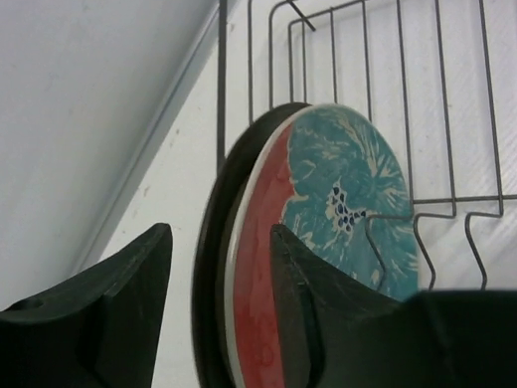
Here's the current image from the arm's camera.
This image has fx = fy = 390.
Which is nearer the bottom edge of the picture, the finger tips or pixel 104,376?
Pixel 104,376.
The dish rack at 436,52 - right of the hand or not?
Yes.
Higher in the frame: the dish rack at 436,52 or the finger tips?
The dish rack at 436,52.
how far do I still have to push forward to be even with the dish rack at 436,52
217 mm.
